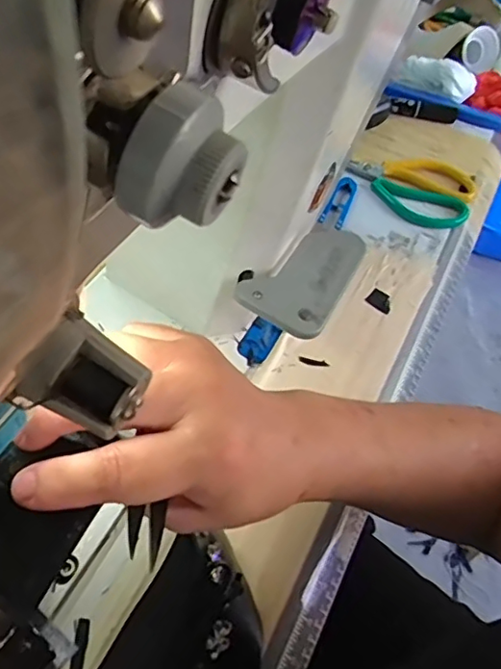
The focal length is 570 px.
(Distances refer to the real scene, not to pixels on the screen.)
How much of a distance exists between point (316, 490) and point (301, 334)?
163mm

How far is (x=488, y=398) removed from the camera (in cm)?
147.4

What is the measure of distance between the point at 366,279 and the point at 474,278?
117.9cm

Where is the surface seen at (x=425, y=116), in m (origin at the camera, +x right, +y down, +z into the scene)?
(0.225, -0.280, 0.730)

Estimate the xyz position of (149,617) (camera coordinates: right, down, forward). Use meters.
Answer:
(-0.068, 0.189, 0.392)

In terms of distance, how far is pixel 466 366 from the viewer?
1.498 meters

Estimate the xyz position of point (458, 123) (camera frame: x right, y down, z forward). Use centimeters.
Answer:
(26.2, -26.7, 72.1)

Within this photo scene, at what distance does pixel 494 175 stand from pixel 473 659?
1.724ft

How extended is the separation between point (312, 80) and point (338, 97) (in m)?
0.020

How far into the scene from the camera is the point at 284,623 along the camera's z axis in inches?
15.45

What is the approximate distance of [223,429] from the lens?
216 millimetres

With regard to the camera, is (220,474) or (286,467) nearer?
(220,474)

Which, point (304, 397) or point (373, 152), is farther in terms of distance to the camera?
point (373, 152)

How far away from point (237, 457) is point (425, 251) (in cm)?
43.9

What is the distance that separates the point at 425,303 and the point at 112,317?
0.968ft

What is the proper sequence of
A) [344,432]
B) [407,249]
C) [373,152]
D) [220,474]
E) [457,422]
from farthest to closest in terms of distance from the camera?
[373,152] > [407,249] > [457,422] > [344,432] > [220,474]

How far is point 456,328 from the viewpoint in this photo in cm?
154.5

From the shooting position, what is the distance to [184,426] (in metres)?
0.211

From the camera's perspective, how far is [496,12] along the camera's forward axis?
897 millimetres

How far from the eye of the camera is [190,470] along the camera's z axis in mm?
205

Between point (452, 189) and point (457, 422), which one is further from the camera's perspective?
point (452, 189)

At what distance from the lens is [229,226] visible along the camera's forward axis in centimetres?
39.9

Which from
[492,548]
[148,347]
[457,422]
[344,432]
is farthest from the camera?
[492,548]
